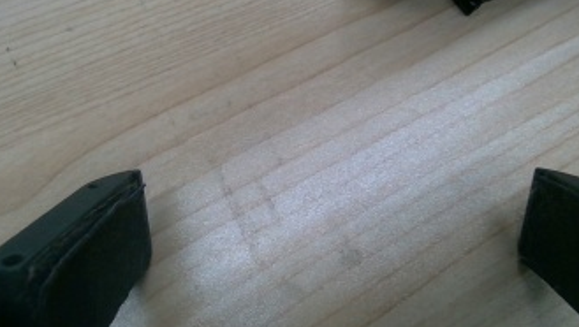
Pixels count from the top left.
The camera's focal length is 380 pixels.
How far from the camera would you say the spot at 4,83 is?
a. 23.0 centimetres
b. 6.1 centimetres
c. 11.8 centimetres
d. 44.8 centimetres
c. 11.8 centimetres
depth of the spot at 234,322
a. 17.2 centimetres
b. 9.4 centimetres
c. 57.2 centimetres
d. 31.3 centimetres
b. 9.4 centimetres
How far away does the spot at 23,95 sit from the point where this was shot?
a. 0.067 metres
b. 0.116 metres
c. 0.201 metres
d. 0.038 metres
b. 0.116 metres
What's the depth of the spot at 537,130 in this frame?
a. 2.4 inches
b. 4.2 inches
b. 4.2 inches
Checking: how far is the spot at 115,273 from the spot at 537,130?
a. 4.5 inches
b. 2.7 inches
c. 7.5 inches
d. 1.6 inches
a. 4.5 inches
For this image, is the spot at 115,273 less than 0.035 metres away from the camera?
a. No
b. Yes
a. No
